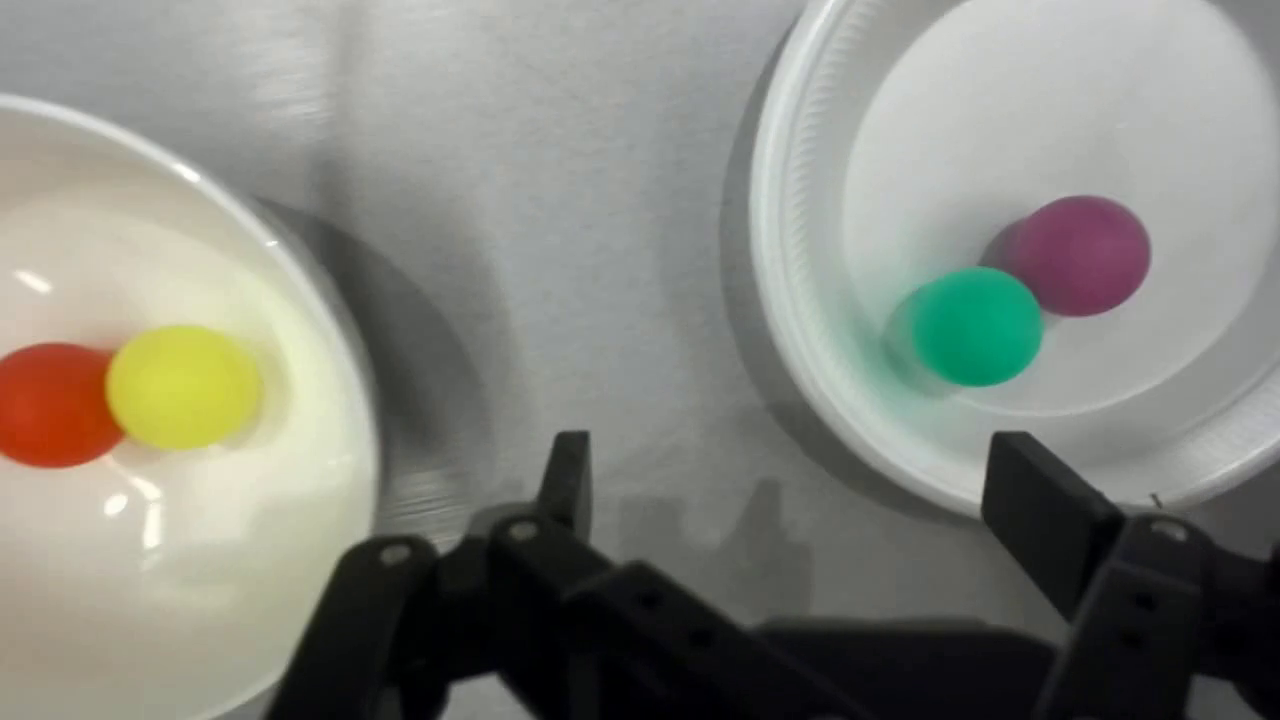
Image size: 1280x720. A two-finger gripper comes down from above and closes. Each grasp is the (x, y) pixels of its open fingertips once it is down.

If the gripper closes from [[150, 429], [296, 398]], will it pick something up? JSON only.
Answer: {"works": true}

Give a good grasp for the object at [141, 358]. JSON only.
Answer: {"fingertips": [[146, 293], [263, 449]]}

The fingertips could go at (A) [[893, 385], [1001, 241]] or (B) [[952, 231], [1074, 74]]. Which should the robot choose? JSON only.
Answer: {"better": "A", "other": "finger_hits_object"}

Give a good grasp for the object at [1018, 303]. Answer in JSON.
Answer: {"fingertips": [[907, 391], [995, 235]]}

